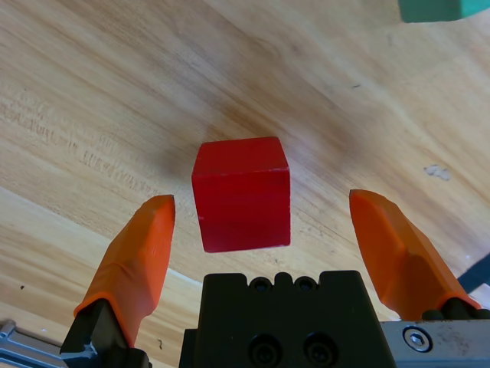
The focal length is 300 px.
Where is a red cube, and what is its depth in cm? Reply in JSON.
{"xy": [241, 192], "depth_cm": 12.3}
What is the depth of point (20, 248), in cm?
18.5
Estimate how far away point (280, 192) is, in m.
0.123
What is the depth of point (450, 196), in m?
0.175
